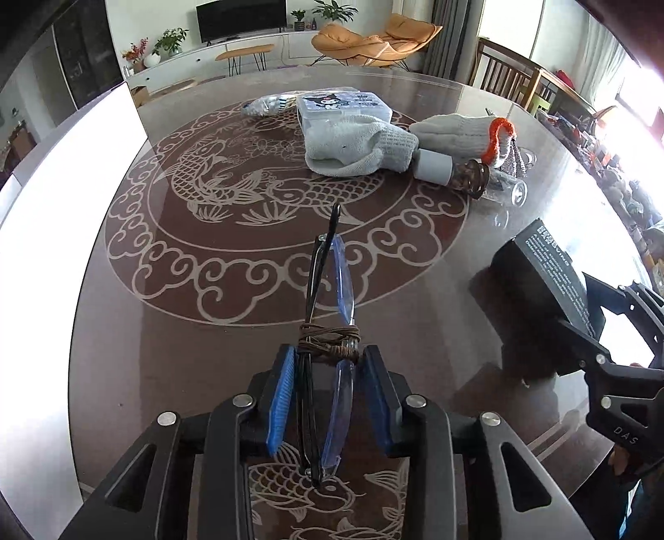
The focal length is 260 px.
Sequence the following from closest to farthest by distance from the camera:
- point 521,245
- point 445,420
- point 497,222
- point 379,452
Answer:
point 445,420, point 379,452, point 521,245, point 497,222

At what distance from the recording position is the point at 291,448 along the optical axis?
10.9 centimetres

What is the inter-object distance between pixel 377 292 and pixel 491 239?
11.4 cm

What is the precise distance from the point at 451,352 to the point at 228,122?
331mm

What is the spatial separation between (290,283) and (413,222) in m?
0.100

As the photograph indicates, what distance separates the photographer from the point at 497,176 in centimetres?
16.9

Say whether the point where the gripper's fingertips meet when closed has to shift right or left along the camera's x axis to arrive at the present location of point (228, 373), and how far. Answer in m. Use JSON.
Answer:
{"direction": "left", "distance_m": 0.052}

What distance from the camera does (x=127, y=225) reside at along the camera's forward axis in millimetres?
174

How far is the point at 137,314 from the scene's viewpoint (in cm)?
13.8

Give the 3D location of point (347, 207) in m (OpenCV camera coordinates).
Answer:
(0.016, -0.059, 0.181)

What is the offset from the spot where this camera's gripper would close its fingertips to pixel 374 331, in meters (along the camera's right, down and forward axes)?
(0.027, -0.010, 0.008)

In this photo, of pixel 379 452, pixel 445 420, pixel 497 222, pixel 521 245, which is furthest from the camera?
pixel 497 222

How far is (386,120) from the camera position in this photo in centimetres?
21.5

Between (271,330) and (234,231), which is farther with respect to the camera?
(234,231)

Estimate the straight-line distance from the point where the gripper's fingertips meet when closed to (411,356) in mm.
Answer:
48

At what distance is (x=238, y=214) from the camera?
0.579 ft

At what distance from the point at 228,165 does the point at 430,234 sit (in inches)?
7.26

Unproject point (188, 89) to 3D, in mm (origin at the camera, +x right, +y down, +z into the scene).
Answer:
(-285, -410, 353)

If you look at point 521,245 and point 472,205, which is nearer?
point 521,245

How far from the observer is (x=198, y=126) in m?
0.252

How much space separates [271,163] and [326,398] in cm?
19.2

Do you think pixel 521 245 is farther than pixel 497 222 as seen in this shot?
No

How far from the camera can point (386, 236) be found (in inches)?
6.68

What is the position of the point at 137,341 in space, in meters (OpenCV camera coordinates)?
(-0.121, 0.035, 0.130)

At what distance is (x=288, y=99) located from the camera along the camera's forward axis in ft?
0.719

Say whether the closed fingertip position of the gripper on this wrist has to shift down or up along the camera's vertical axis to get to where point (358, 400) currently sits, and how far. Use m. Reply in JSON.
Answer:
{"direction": "down", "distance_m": 0.023}

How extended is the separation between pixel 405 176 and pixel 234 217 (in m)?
0.147
